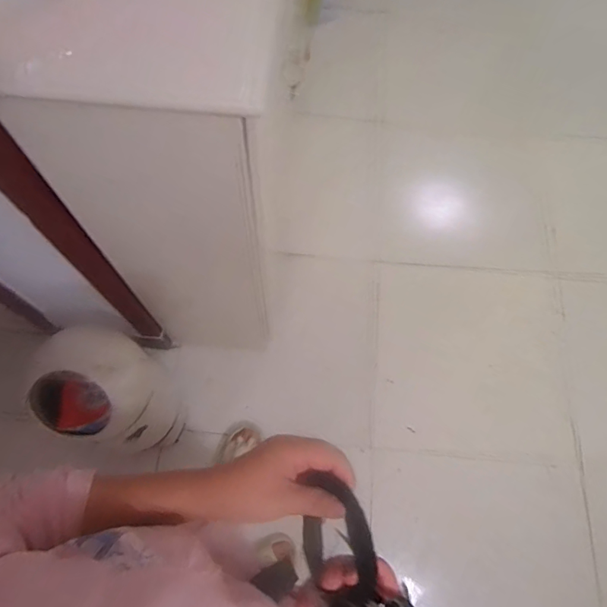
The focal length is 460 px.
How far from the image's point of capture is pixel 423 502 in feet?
4.460

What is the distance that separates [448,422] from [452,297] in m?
0.389

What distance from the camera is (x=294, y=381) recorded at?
1479mm

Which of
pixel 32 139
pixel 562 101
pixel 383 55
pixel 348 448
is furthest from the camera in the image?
pixel 562 101

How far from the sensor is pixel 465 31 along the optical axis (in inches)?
90.91

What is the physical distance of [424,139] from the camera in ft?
6.534

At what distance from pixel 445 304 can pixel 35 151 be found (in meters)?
1.196

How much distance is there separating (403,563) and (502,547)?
294 millimetres

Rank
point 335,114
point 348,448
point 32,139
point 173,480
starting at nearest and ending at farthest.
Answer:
point 173,480 < point 32,139 < point 348,448 < point 335,114

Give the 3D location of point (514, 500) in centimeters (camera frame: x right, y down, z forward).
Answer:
(62.6, 58.7, 138.3)

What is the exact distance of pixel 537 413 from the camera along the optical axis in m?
1.421

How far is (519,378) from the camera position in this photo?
1431 mm

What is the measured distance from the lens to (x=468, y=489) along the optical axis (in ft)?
4.541

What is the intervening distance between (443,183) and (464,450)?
3.576 feet

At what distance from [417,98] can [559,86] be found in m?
0.812

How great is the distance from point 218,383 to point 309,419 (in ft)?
0.994

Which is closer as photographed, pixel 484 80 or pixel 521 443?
pixel 521 443

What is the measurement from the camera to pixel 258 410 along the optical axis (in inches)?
57.16

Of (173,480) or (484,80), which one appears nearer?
(173,480)

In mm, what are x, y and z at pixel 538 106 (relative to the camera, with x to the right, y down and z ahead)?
(1153, -967, 2275)

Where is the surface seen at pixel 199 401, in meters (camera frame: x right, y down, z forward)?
(-0.317, 0.297, 1.414)

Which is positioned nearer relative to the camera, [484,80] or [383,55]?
[383,55]

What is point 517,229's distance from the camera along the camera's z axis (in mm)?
1913
